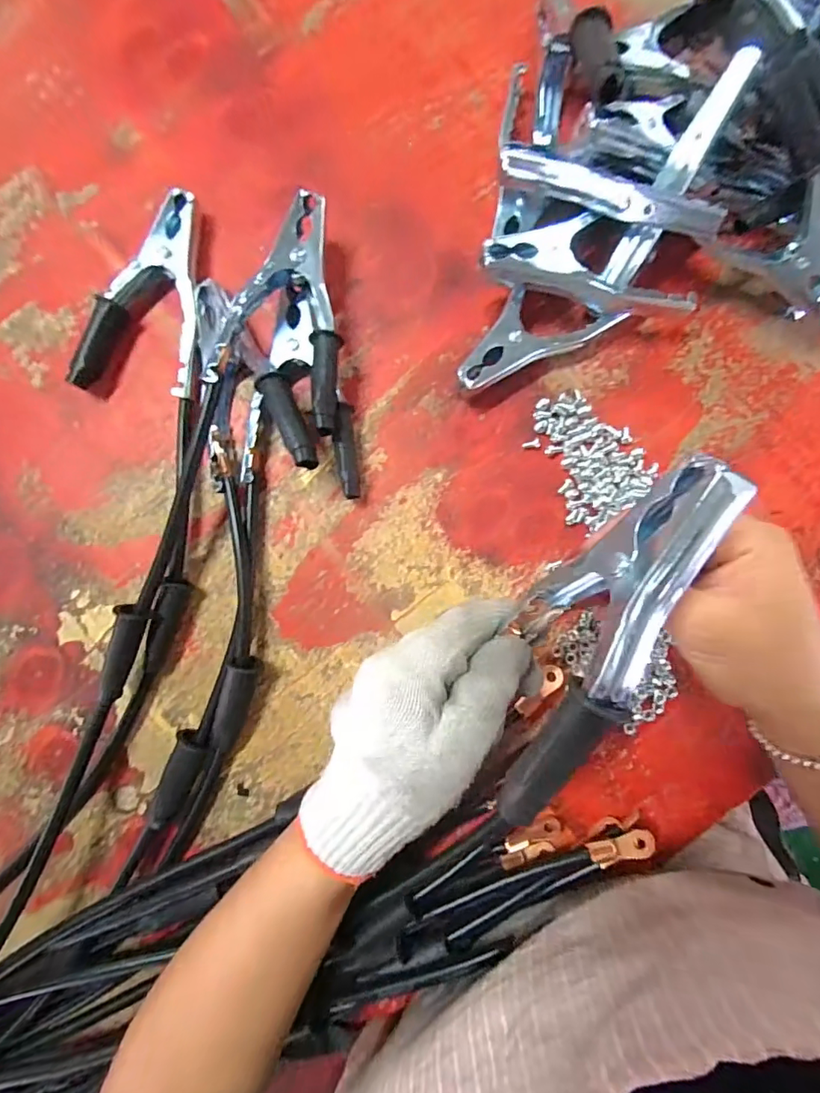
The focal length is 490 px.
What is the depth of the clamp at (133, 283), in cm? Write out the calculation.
Edges: (192, 193), (176, 398)
True span ~ 13.8 cm
Apparent span = sqrt((192 - 176)**2 + (398 - 193)**2) = 206 px
Distance = focal length * true span / apparent span = 490 * 13.8 / 206 = 32.8 cm
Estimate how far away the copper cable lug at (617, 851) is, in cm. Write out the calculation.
Edges: (589, 855), (655, 841)
True span ~ 4.1 cm
Apparent span = sqrt((655 - 589)**2 + (855 - 841)**2) = 67 px
Distance = focal length * true span / apparent span = 490 * 4.1 / 67 = 30.0 cm
